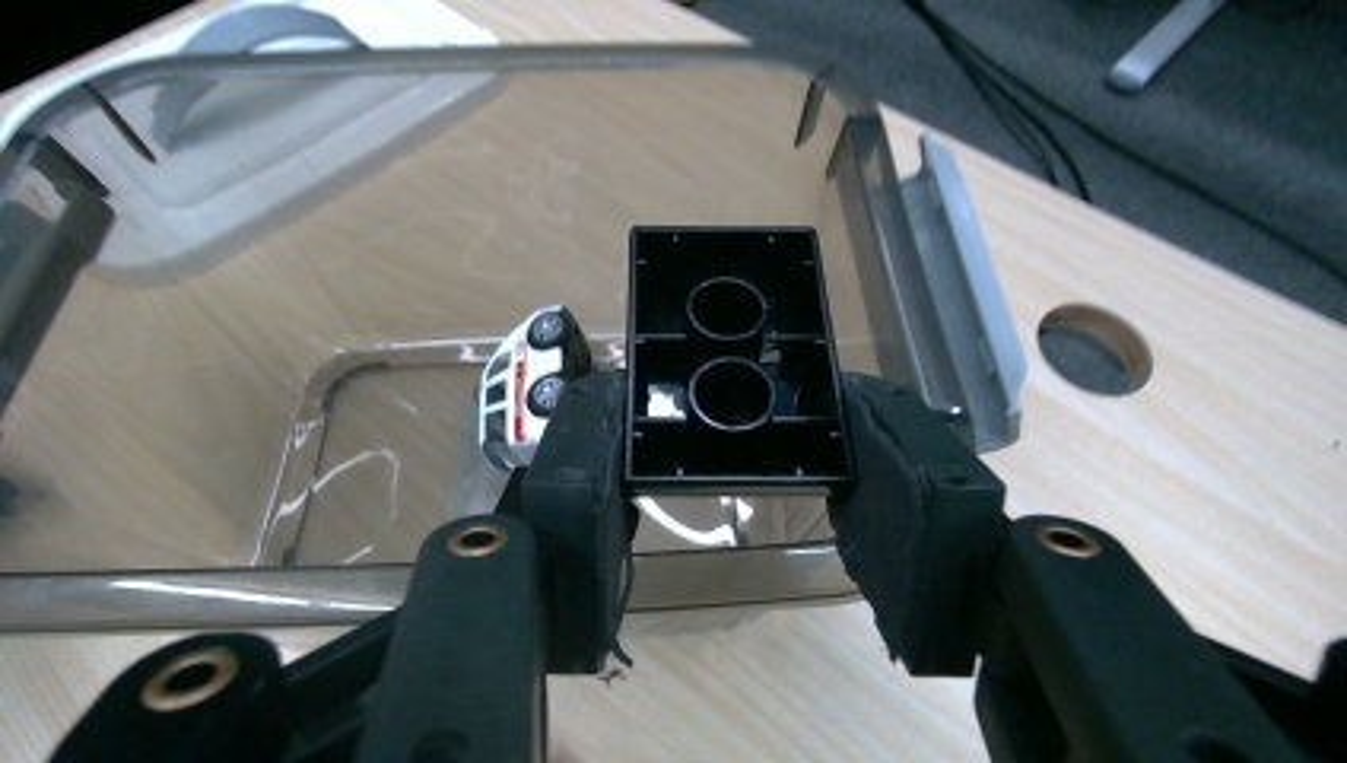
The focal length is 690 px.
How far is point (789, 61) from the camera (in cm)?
20.3
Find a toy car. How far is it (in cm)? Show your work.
Pixel: (541, 357)
Opposite edges: (483, 449), (573, 318)
Size in pixels = sqrt((573 - 483)^2 + (449 - 318)^2) = 159 px
Actual size: about 5.9 cm
Distance = focal length * actual size / size in pixels = 690 * 5.9 / 159 = 25.6 cm
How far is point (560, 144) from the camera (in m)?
0.23
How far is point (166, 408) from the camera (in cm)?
22.8
